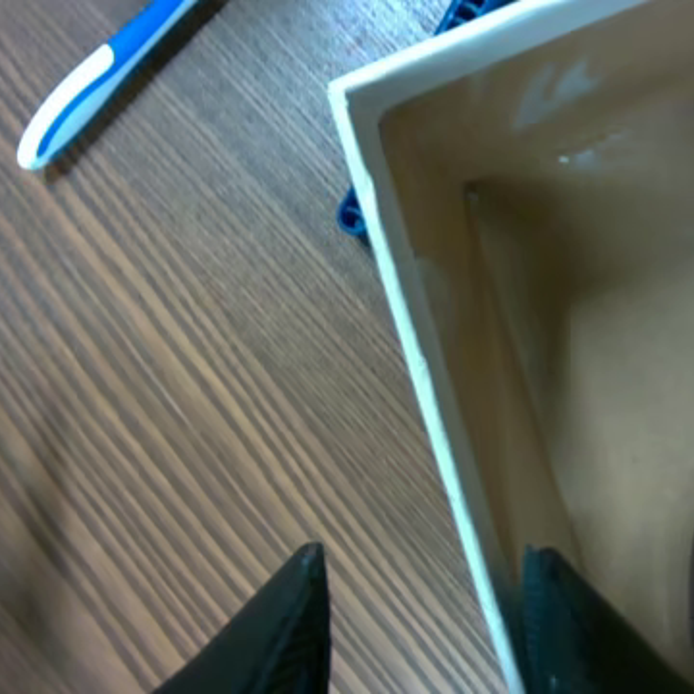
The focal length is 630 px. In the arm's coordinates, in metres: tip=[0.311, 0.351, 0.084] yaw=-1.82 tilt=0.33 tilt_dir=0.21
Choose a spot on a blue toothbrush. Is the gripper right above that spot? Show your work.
Blue toothbrush: pixel (93, 80)
Going straight down, the gripper lands at: (491, 421)
Error right in the picture: about -0.121 m
Error up in the picture: about 0.101 m
Picture right, in the arm's axes = (cos(yaw), sin(yaw)) = (cos(-1.82), sin(-1.82)) = (-0.247, -0.969)
Picture up, in the arm's axes = (-sin(yaw), cos(yaw)) = (0.969, -0.247)
Move = error right * picture right + error up * picture up = -0.121 * (-0.247, -0.969) + 0.101 * (0.969, -0.247) = (0.128, 0.092) m
Goal = tip + move = (0.311, 0.351) + (0.128, 0.092) = (0.439, 0.443) m
Length of the move = sqrt(0.128^2 + 0.092^2) = 0.158 m
Lined up (within 0.02 m)? 0.158 >= 0.02, so no
